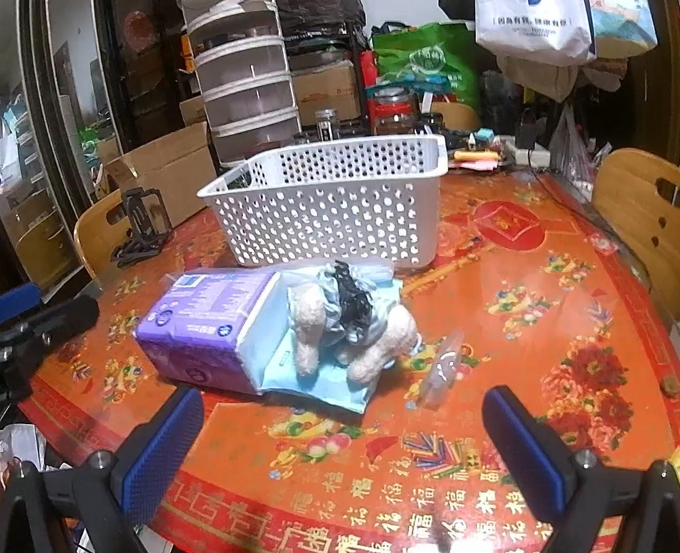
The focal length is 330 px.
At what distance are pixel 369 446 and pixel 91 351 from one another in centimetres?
39.7

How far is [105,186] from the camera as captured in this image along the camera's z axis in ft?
5.30

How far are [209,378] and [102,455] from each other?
213 millimetres

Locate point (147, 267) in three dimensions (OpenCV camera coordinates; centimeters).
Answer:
(-35.6, -2.0, 53.5)

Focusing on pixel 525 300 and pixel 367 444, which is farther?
pixel 525 300

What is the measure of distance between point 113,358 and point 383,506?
1.184 ft

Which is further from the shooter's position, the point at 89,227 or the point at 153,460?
the point at 89,227

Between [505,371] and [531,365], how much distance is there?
0.03 m

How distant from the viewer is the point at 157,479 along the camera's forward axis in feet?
0.22

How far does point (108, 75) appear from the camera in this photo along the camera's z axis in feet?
2.50

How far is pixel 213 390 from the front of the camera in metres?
0.28

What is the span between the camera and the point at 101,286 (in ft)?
1.70

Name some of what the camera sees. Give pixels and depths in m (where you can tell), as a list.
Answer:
- blue pack (315,379): 0.243 m
- basket (337,207): 0.341 m
- small clear packet (444,368)
- plush toy (342,330): 0.231 m
- purple pack (208,325): 0.243 m

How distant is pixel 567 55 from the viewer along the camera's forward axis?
48.6 cm

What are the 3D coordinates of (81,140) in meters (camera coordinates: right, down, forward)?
(-1.665, -0.896, 1.505)

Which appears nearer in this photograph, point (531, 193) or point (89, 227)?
point (531, 193)

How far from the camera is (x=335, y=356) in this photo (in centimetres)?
24.9

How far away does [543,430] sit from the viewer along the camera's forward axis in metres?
0.07
